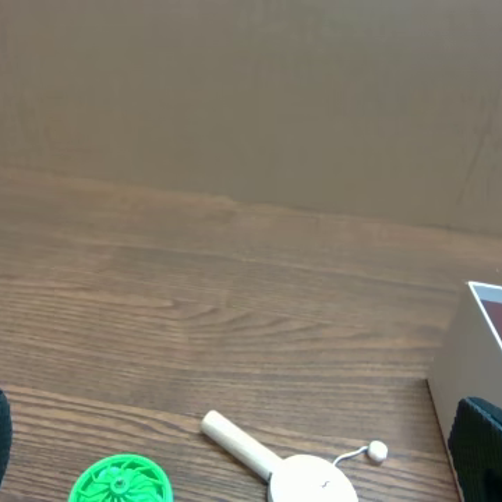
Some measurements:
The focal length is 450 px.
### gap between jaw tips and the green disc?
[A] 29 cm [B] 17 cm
B

